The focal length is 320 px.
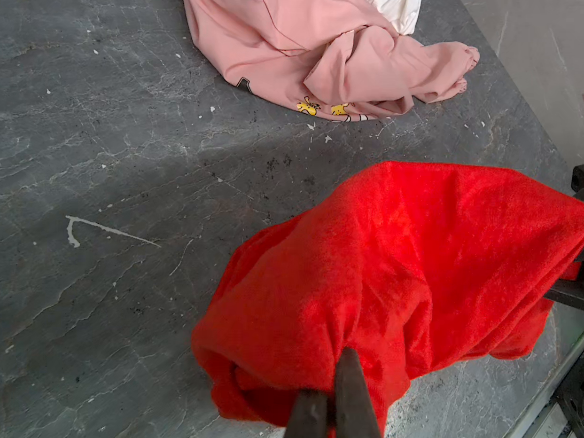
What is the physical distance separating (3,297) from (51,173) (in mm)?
89

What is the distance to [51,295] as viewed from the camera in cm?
25.1

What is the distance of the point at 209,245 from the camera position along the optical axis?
293 mm

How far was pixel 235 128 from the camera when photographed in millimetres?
340

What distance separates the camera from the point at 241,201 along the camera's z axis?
1.035ft

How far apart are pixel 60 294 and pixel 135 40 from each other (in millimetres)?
238

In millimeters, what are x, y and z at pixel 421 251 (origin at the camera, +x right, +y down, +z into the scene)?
(75, 17, 175)

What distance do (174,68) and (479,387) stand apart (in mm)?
452

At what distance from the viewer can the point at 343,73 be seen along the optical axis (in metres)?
0.320

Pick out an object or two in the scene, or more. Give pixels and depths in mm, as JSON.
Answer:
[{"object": "pink garment", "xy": [297, 31], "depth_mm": 332}]

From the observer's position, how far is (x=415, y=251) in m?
0.175

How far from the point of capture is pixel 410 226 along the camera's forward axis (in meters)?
0.177

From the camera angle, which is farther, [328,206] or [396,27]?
[396,27]

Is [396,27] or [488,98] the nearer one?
[396,27]

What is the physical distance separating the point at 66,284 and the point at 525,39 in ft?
2.770

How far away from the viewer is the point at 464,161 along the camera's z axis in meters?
0.445

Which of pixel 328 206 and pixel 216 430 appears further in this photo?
pixel 216 430

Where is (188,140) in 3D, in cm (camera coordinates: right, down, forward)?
(-9.8, -7.3, 32.0)
